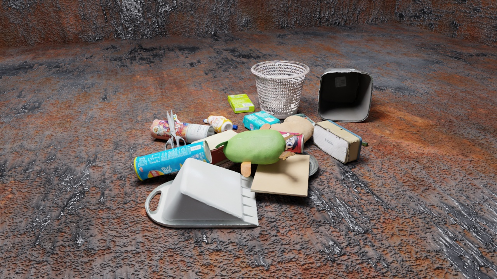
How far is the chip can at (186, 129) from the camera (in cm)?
124.3
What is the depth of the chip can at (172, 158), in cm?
102.8
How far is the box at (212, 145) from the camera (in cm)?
114.0
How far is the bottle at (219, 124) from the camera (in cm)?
130.9
